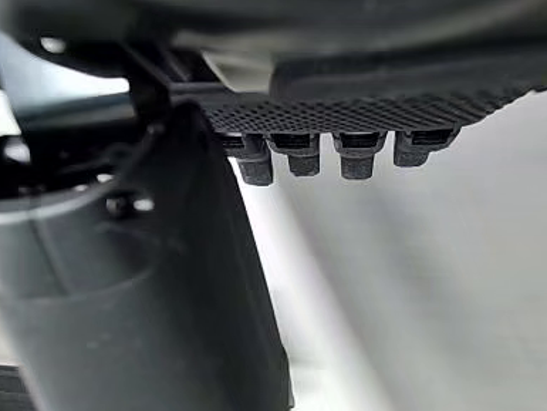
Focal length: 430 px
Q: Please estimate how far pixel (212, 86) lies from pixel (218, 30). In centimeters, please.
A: 1.4 centimeters
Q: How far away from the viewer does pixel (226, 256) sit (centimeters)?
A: 6.2 centimeters
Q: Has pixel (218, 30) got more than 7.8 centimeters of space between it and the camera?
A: Nope
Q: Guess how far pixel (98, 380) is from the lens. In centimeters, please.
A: 5.5 centimeters
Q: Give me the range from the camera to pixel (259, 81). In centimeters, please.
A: 6.7 centimeters
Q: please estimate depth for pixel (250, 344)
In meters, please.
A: 0.063 meters
